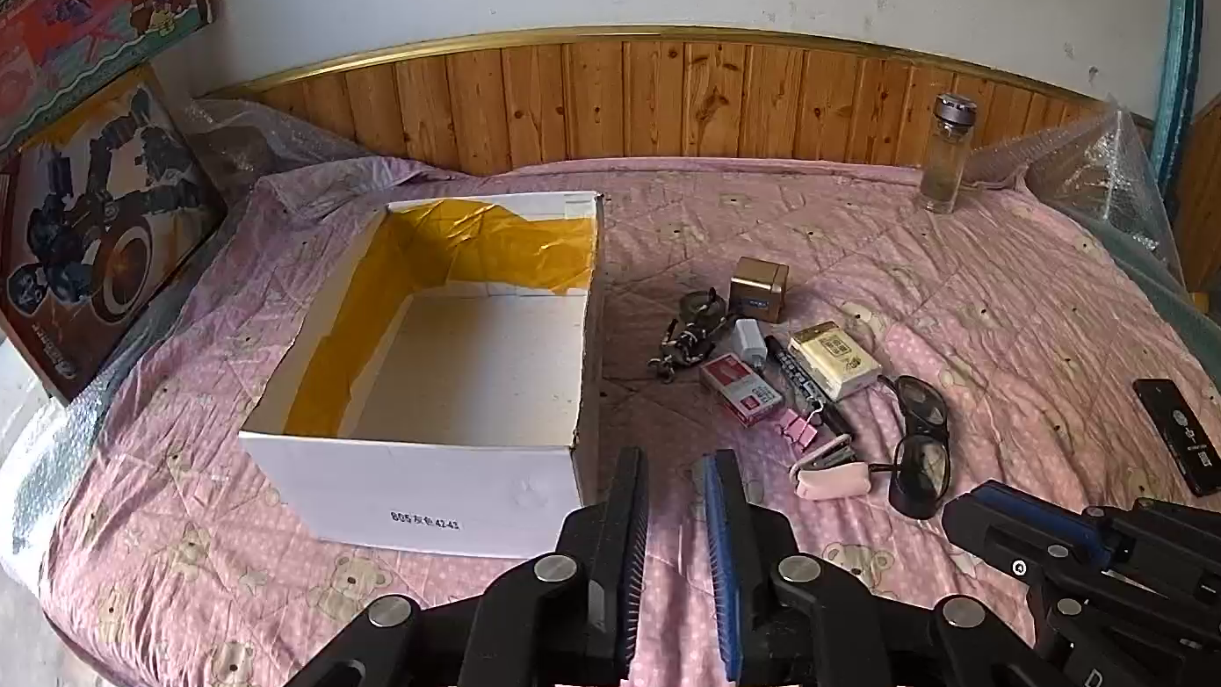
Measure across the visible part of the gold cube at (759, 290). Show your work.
True size ≈ 5.5 cm
Edges: (729, 286), (785, 294)
Size in the image = √((785 − 729)² + (294 − 286)²) = 57 px
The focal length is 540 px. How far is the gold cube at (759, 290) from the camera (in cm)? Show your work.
Distance = focal length × true size / size in the image = 540 × 5.5 / 57 = 52.1 cm
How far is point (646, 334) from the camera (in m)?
0.522
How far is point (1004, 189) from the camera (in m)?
0.855
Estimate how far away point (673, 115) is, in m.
0.792
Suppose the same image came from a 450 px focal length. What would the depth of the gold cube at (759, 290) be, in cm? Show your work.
Distance = focal length × true size / size in the image = 450 × 5.5 / 57 = 43.4 cm
